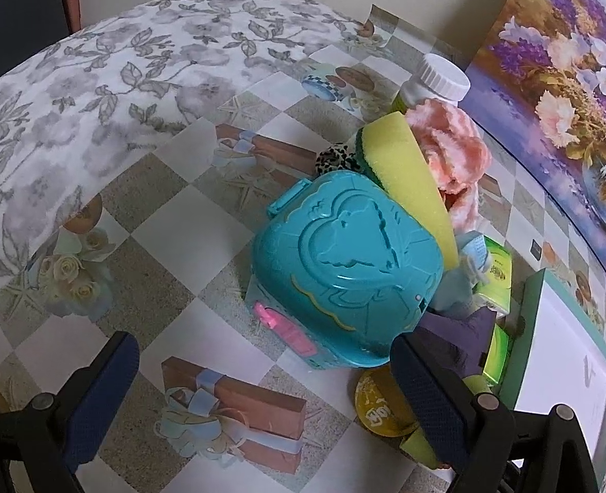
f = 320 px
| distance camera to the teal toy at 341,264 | 13.1cm |
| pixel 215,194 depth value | 23.1cm |
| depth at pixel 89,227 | 19.3cm |
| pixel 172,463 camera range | 14.4cm |
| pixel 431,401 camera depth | 8.3cm |
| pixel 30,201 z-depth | 18.5cm |
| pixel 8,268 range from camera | 15.9cm |
